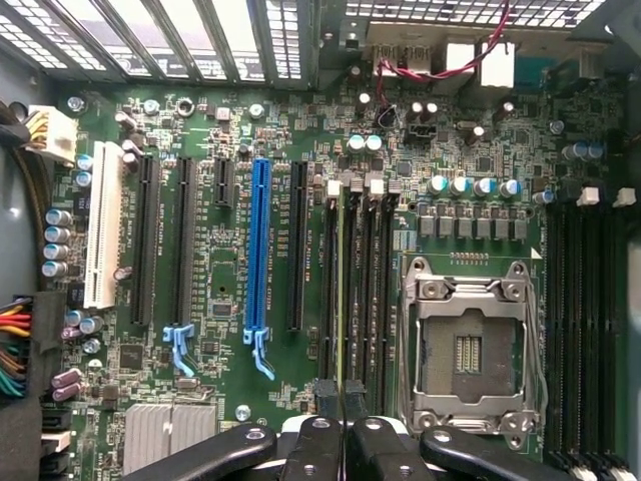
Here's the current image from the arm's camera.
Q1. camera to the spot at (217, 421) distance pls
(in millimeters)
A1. The distance from the camera to the spot at (217, 421) is 213 millimetres.

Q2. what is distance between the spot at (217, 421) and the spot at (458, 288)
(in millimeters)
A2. Measured point to point, the spot at (217, 421) and the spot at (458, 288) are 150 millimetres apart.

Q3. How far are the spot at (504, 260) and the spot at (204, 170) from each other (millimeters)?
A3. The spot at (504, 260) and the spot at (204, 170) sit about 176 millimetres from each other.

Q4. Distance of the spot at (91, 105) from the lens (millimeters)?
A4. The spot at (91, 105) is at a depth of 220 millimetres.

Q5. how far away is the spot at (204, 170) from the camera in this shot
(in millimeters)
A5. The range from the camera to the spot at (204, 170) is 220 millimetres.

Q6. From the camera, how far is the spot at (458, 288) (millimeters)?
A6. The estimated depth of the spot at (458, 288) from the camera is 216 millimetres.

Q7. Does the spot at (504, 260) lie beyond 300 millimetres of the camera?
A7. No

